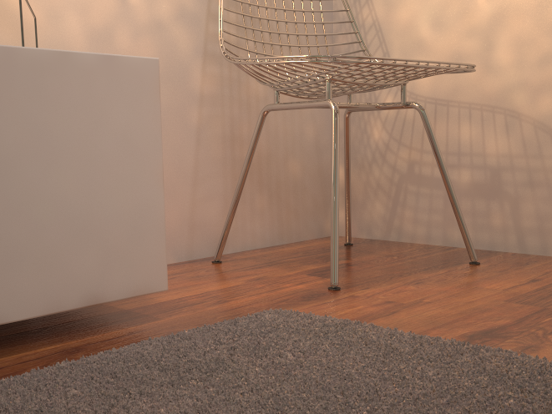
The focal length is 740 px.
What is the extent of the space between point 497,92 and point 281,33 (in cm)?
58

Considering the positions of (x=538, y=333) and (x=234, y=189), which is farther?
(x=234, y=189)

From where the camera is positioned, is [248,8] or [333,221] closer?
[333,221]

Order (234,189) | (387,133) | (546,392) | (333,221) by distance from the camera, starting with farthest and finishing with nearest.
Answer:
(387,133) → (234,189) → (333,221) → (546,392)

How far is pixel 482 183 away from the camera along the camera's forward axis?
6.48ft

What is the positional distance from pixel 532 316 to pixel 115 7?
112 centimetres

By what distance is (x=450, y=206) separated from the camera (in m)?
2.04

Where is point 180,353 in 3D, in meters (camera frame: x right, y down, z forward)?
(-0.13, 0.20, 0.99)

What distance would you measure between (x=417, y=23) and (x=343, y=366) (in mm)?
1396

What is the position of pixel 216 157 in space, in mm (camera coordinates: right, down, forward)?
(-156, -130, 1945)

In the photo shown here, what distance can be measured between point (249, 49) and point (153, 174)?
70 cm

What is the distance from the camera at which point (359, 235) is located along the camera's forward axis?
2265mm

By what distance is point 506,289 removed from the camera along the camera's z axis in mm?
1472

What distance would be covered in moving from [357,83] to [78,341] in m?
0.87

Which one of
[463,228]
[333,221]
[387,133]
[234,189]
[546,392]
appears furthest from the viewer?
[387,133]

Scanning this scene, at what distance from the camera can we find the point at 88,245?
3.75ft

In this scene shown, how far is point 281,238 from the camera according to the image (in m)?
2.15

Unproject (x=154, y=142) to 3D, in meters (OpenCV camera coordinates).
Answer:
(-0.20, -0.11, 1.23)

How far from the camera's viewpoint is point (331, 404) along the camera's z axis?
780mm

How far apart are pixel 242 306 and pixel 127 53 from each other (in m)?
0.71

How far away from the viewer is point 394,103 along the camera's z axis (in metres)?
1.79

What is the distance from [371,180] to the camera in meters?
2.22

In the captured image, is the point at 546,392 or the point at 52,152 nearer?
the point at 546,392
